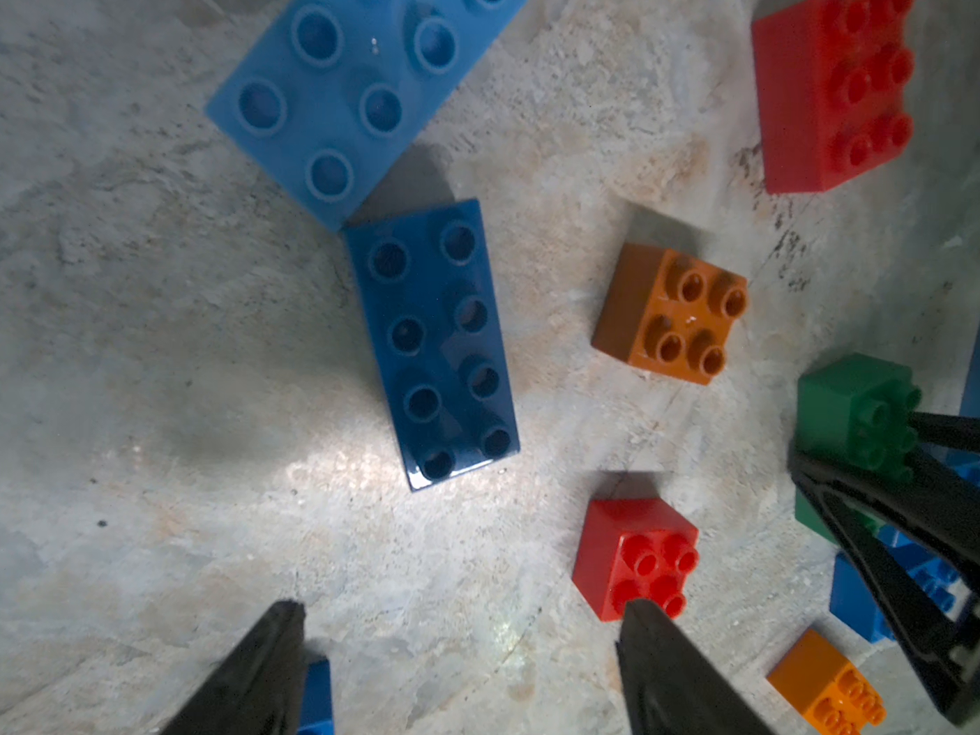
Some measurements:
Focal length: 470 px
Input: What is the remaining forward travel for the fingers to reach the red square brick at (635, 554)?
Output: Something like 0.044 metres.
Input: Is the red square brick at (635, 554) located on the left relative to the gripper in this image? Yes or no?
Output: no
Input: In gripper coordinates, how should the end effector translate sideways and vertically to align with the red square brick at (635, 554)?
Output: Go 0.055 metres to the right and 0.033 metres down.
